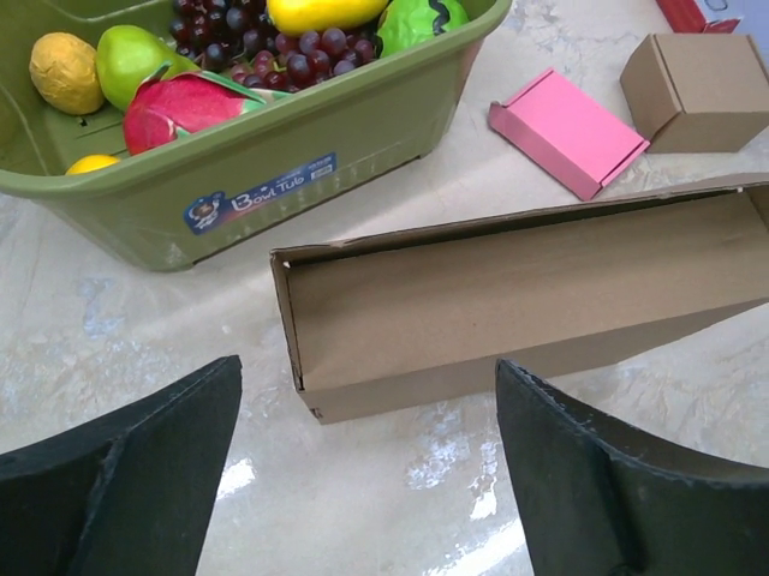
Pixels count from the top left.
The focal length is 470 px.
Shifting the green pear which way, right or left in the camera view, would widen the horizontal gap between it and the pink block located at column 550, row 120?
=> left
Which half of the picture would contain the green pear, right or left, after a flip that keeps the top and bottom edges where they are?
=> right
